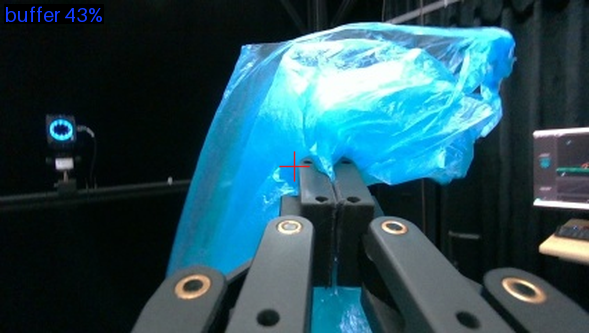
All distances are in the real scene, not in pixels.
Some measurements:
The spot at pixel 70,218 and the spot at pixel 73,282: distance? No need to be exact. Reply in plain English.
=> The straight-line distance between the spot at pixel 70,218 and the spot at pixel 73,282 is 20 cm.
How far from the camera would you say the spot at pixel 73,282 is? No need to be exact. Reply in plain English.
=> The distance between the camera and the spot at pixel 73,282 comes out to 93 cm.
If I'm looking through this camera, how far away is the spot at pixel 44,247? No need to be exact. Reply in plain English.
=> The camera sees the spot at pixel 44,247 at a depth of 87 cm.
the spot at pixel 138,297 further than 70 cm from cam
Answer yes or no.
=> yes
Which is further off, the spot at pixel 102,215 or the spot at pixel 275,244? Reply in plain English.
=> Depth comparison of the spot at pixel 102,215 and the spot at pixel 275,244: the farther is the spot at pixel 102,215.
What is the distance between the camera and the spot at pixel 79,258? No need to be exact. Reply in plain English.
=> The estimated depth of the spot at pixel 79,258 from the camera is 93 cm.
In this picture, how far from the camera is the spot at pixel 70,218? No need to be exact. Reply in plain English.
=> Looking through the camera, the spot at pixel 70,218 is about 90 cm away.
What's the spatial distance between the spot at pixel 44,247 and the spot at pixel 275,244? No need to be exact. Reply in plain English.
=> The estimated distance from the spot at pixel 275,244 to the spot at pixel 44,247 is 110 cm.
